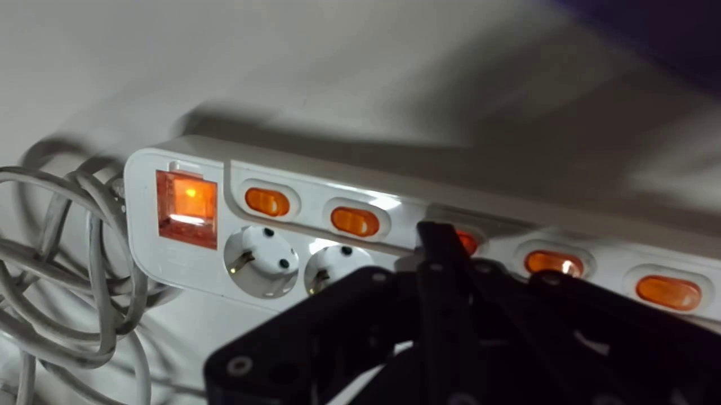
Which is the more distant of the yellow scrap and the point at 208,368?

no yellow scrap in this image

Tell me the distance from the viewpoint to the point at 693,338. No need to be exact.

about 96 millimetres

